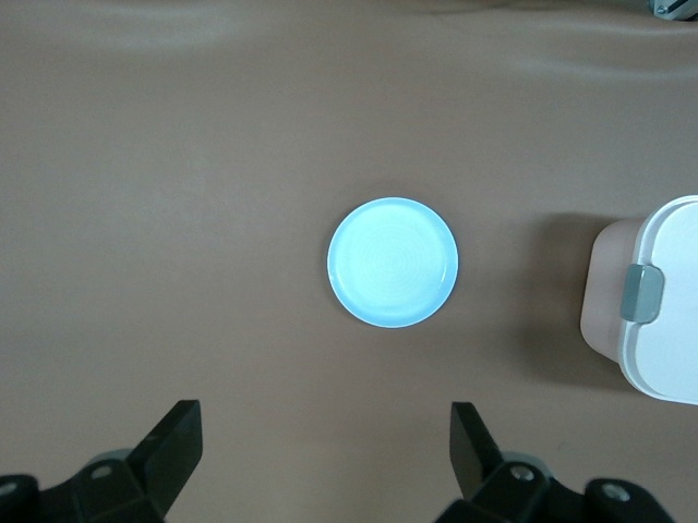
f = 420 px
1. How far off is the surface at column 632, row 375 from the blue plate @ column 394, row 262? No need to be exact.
32 cm
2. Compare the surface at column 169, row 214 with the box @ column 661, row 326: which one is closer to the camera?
The box @ column 661, row 326
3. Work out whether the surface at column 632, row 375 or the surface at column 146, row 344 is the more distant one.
The surface at column 146, row 344
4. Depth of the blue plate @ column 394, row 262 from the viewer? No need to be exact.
62 cm
